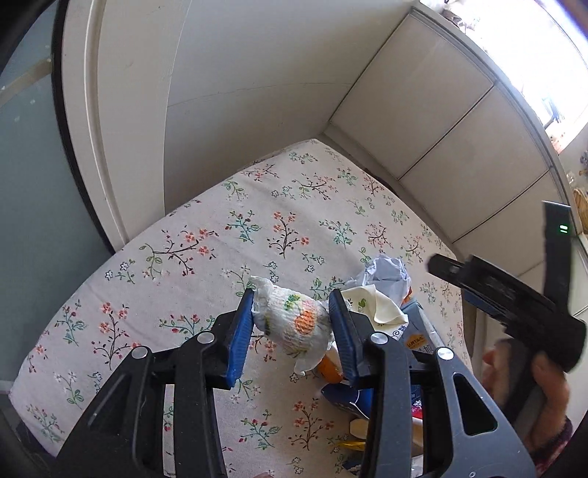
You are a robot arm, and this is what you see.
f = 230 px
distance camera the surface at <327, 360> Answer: 18.9cm
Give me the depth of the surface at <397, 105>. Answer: 69.0cm
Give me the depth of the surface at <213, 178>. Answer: 51.6cm
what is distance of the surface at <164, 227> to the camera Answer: 20.7cm
